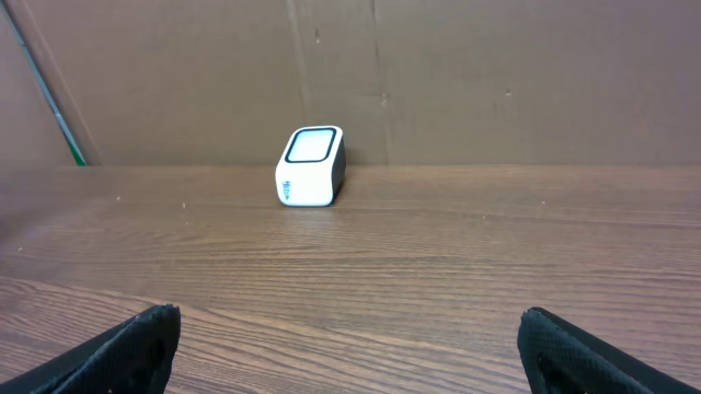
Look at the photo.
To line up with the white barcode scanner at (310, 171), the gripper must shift left.
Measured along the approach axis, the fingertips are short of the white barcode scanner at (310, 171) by 414 mm.
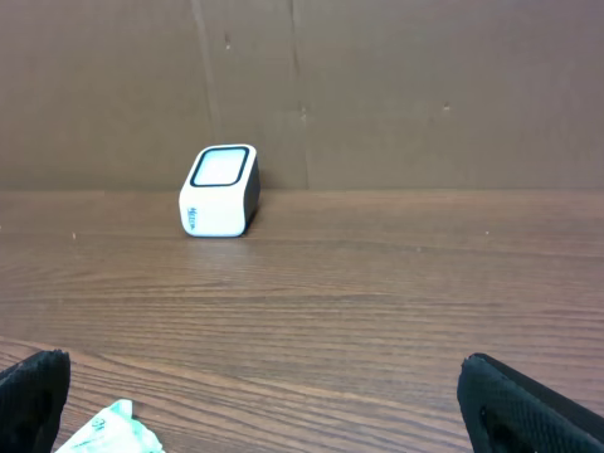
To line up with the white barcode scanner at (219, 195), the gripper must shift left.
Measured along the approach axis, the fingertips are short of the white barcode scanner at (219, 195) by 415 mm.
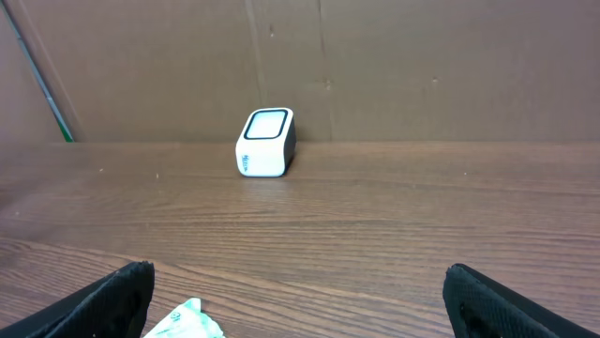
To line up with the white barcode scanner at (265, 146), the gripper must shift left.
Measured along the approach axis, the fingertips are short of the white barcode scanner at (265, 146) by 414 mm.
